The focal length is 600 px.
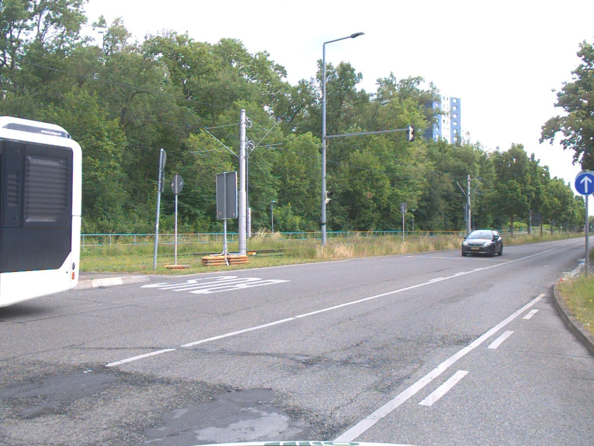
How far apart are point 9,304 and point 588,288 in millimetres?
11848

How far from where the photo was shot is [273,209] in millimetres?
59307

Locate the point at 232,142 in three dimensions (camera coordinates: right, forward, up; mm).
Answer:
(-5862, 54153, 6971)

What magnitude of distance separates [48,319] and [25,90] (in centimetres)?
6358

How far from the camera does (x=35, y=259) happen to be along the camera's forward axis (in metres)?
9.52

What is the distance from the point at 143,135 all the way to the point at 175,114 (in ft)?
13.4

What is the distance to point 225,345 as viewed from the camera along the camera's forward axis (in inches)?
311

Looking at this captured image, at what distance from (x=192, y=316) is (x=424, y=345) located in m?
4.25

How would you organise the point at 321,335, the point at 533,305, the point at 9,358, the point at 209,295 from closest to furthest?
the point at 9,358 < the point at 321,335 < the point at 533,305 < the point at 209,295

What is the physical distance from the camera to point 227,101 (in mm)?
65569

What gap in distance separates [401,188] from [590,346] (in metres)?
68.5

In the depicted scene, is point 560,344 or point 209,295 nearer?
point 560,344

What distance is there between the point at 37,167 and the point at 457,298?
9.05 metres

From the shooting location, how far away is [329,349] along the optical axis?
7676 millimetres

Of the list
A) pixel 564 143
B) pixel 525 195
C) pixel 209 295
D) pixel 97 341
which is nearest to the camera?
pixel 97 341

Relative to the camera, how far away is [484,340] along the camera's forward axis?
8.35m

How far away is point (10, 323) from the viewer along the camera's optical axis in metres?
9.47

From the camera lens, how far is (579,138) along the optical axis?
3596cm

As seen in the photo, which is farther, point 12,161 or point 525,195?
point 525,195

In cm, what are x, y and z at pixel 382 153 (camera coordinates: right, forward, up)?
(1094, 7738, 853)

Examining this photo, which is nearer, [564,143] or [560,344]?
[560,344]

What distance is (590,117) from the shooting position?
33279 mm

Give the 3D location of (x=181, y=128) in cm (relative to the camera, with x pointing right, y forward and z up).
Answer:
(-1305, 6733, 1016)
